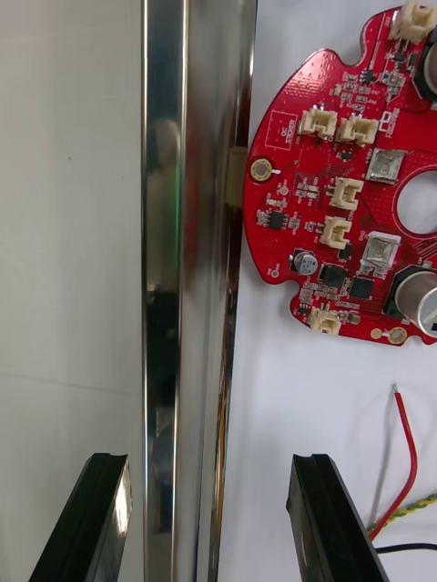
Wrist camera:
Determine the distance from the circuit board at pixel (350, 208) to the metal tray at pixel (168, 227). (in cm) 5.0 centimetres
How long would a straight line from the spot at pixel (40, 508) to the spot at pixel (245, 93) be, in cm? 21.0 centimetres
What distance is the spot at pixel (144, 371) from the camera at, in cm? 10.8 centimetres
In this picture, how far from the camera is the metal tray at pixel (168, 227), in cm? 9.5 centimetres
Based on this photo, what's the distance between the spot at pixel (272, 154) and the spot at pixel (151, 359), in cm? 6.9 centimetres
